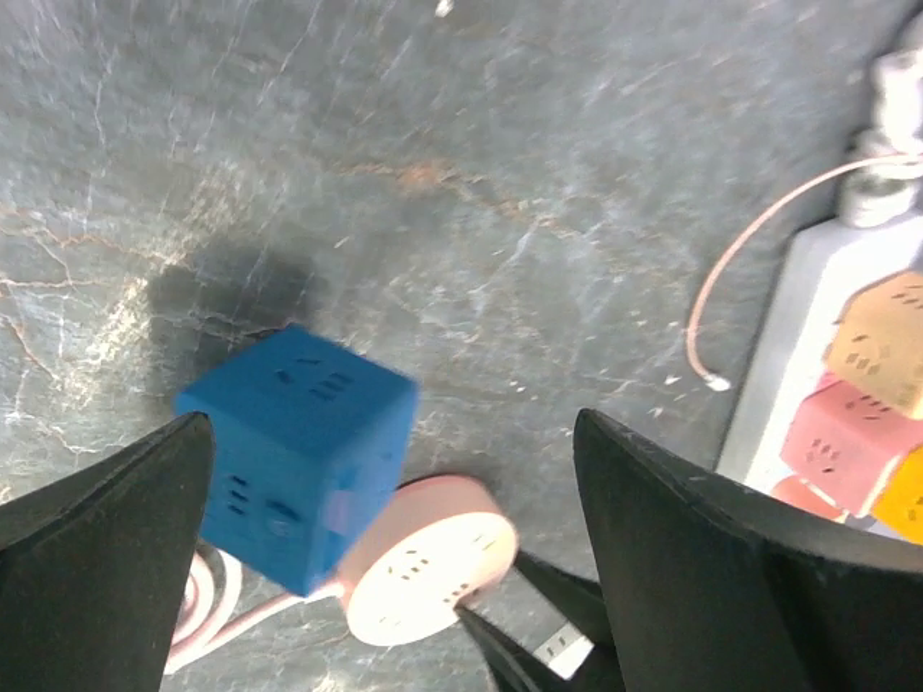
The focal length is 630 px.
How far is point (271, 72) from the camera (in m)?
0.19
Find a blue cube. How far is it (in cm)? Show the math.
Position in the image: (310, 410)
Opposite edges: (222, 548), (343, 349)
Span in the image = √((343 − 222)² + (548 − 349)²) = 233 px
Physical span ≈ 7.4 cm
Distance = focal length × physical span ÷ span in the image = 630 × 7.4 ÷ 233 = 20.0 cm
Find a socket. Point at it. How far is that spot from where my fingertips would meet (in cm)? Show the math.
Where the fingertips would meet: at (391, 426), depth ≈ 14.9 cm
Socket: at (433, 554), depth ≈ 31.5 cm
Ahead = object depth − fingertip depth = 31.5 − 14.9 = 16.6 cm
Right of the fingertips ≈ 1.9 cm
Down from the fingertips ≈ 8.6 cm
Total distance = √(ahead² + right² + down²) = √(16.6² + 1.9² + 8.6²) = 18.8 cm
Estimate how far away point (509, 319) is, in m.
0.29
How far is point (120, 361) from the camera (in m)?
0.22
